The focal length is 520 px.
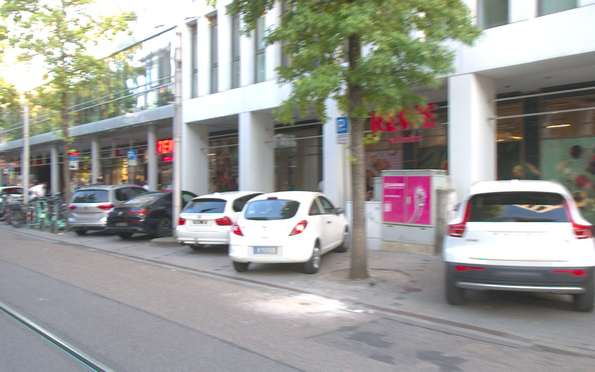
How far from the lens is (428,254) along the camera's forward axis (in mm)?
11259

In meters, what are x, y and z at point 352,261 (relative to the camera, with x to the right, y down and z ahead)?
(1.16, 1.51, 10.86)

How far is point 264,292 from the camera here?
8.19m

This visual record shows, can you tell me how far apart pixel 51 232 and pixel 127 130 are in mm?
7741

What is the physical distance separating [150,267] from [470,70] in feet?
25.9

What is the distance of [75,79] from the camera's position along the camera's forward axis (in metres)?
19.0

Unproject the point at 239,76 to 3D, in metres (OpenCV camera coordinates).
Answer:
(-2.06, -3.73, 18.56)

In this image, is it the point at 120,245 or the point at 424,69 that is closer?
the point at 424,69

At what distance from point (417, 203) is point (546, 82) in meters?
4.74

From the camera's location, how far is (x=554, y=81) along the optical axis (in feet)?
42.0

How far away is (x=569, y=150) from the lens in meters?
13.3

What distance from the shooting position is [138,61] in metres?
23.5

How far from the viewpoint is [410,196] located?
11649 millimetres

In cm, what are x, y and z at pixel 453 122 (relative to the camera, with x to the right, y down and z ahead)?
(351, -135, 1163)

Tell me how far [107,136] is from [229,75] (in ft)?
42.0

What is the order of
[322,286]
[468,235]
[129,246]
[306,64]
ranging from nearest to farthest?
[468,235]
[322,286]
[306,64]
[129,246]

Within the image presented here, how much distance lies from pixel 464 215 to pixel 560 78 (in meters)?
7.65

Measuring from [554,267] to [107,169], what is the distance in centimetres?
3243

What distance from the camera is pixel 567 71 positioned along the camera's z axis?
38.3 ft

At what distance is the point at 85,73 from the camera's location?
68.3 ft

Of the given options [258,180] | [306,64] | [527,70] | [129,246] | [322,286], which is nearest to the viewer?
[322,286]

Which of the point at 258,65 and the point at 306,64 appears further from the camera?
the point at 258,65

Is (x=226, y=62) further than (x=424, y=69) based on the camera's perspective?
Yes
